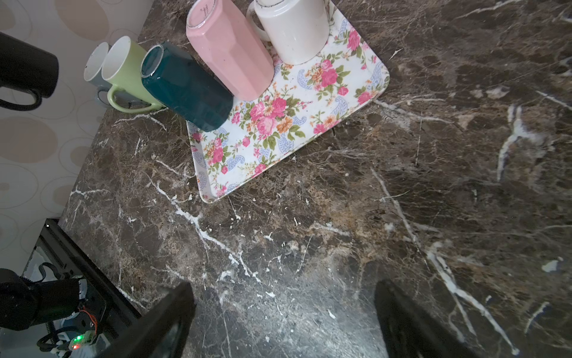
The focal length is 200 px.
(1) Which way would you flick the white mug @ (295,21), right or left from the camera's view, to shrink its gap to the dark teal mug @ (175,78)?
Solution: Left.
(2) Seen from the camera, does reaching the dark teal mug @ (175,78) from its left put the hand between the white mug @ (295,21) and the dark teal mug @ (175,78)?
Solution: No.
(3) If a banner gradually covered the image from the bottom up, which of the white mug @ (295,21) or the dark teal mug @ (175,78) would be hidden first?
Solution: The dark teal mug.
